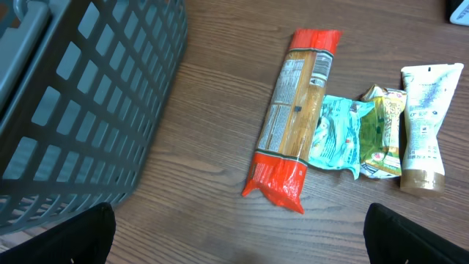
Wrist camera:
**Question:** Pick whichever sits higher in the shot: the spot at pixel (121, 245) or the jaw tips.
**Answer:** the jaw tips

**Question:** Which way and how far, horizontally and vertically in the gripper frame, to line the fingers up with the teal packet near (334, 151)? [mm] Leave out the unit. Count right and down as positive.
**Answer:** (+142, +103)

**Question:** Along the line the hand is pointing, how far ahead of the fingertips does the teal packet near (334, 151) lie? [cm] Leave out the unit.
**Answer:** 22.4

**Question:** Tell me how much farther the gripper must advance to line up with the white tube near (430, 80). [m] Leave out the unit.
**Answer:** 0.299

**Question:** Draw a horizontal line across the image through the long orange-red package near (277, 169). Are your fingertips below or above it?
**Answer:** below

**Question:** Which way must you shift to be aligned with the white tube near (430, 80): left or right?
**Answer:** right

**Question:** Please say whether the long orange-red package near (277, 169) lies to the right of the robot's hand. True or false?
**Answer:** true

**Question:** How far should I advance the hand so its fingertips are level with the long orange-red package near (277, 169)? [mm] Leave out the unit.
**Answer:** 199

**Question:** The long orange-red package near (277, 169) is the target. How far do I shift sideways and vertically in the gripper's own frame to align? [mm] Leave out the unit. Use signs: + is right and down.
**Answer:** (+57, +116)

